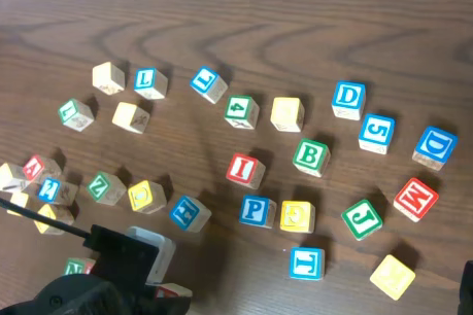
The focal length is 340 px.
> Width of the block located at <416, 199> greater than 0.05 metres? Yes or no?
no
> I'd like to know the distance between the block located at <416, 199> and the yellow cube located at <393, 276>. Round it.
approx 0.08 metres
